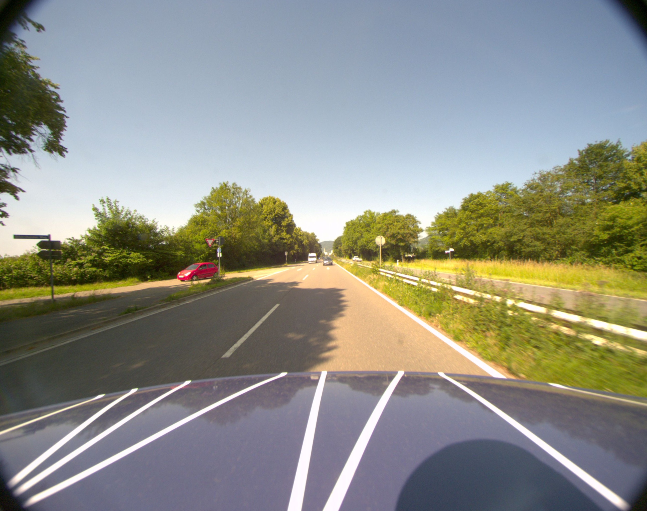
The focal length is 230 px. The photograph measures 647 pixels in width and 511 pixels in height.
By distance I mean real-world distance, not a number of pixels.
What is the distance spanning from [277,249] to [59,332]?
48.4 metres

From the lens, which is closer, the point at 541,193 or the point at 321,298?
the point at 321,298

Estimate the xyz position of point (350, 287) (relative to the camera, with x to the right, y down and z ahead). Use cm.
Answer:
(137, 156, 1201)

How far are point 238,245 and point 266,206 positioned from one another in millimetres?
22171

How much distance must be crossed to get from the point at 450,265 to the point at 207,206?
34.5 meters

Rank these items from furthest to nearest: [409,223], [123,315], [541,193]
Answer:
[409,223] → [541,193] → [123,315]

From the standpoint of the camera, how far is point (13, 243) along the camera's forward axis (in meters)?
8.09

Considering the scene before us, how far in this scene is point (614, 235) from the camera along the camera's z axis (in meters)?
18.4

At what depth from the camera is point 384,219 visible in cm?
5974

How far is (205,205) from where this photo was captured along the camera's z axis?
34334 millimetres

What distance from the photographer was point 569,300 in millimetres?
8895

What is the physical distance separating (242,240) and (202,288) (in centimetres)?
2352

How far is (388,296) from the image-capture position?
8.38 meters

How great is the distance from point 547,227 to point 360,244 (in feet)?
166

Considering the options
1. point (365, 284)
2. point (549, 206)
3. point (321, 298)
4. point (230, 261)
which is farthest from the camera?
point (230, 261)

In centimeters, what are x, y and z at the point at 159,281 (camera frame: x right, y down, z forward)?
(-1516, 215, 2085)

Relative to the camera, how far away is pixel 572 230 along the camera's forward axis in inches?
900

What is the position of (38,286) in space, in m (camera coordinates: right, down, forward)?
(-19.23, 1.89, 15.25)

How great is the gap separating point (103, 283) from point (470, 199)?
46.4 metres

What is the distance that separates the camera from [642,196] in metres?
19.3

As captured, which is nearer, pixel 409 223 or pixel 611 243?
pixel 611 243

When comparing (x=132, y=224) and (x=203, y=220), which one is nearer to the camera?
(x=132, y=224)

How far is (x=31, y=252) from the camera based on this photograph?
16.4 metres
